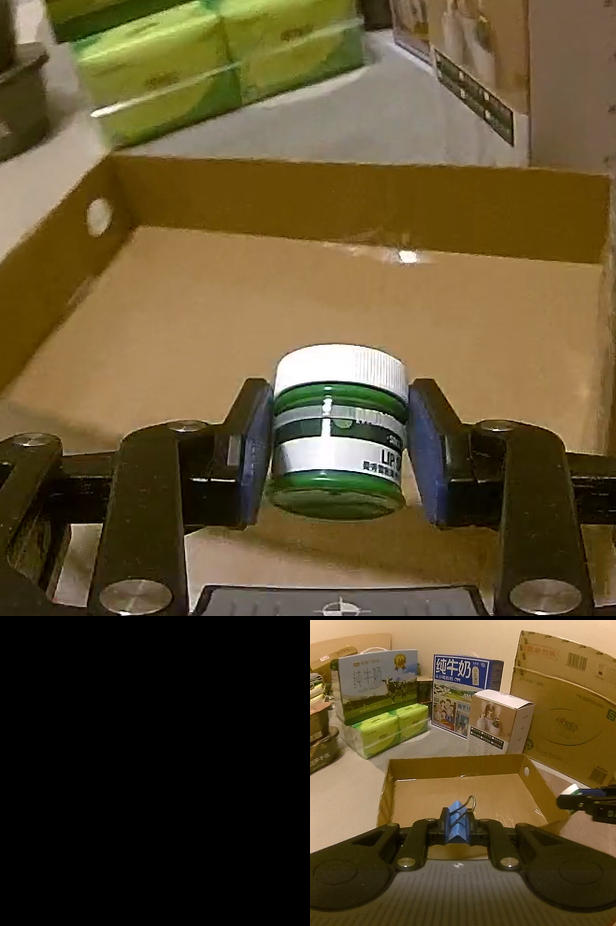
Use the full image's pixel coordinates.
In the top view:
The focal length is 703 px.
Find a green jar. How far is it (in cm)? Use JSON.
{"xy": [337, 428], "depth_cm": 11.5}
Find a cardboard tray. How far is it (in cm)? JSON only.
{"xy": [361, 190], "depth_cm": 41.6}
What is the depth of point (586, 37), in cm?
34.9
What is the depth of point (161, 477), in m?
0.08
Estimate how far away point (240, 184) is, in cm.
44.4
